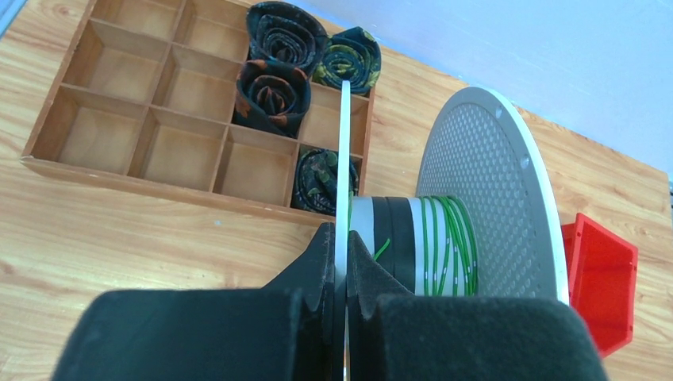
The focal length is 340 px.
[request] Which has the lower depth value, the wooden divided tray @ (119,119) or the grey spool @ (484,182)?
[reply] the grey spool
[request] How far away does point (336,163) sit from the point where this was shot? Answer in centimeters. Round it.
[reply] 40 centimeters
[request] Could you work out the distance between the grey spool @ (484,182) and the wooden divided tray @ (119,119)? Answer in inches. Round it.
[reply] 16 inches
